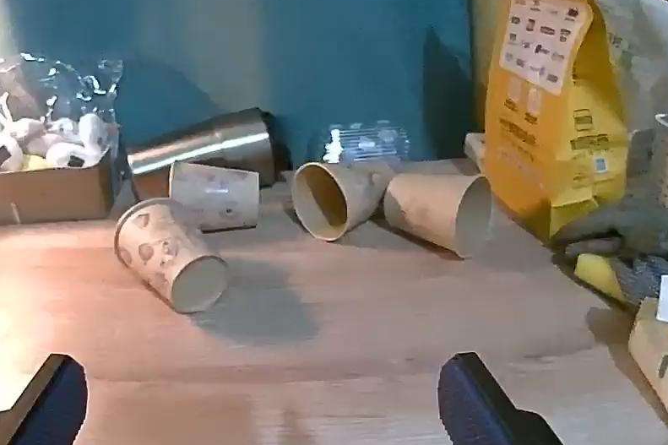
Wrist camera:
- width of the plain cup @ (159, 240): 58 millimetres.
- the plain cup @ (159, 240) end-to-end length: 103 millimetres.
- depth at the yellow paper bag @ (557, 137): 388 millimetres.
